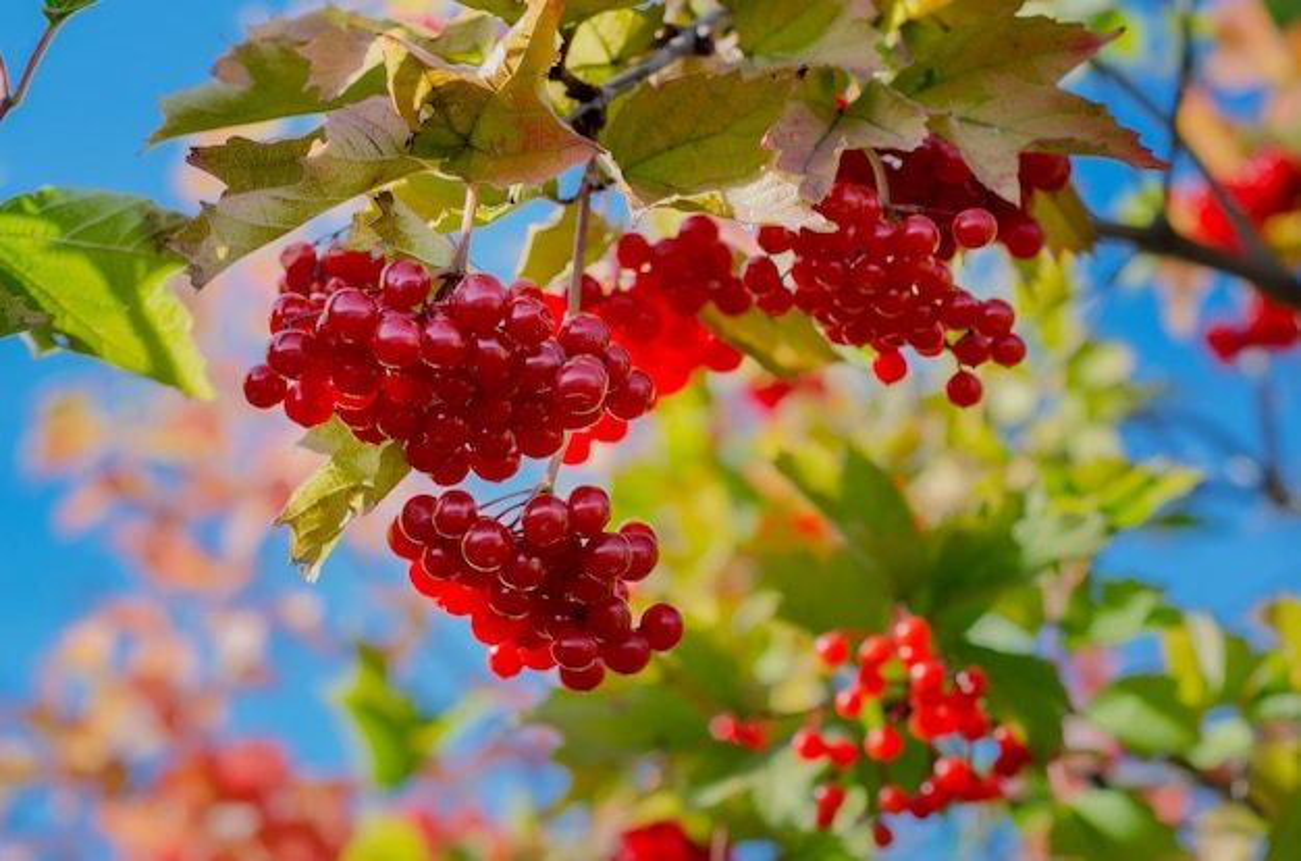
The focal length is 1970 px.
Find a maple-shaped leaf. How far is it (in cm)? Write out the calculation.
Location: (1015, 96)
Endpoints: (913, 63), (1164, 163)
Span in pixels = sqrt((1164 - 913)^2 + (163 - 63)^2) = 270 px
Real span ≈ 4.6 cm
Depth = focal length * real span / span in pixels = 1970 * 4.6 / 270 = 33.6 cm
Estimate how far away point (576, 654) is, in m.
0.293
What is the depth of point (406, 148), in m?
0.301
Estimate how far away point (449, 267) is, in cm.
29.9
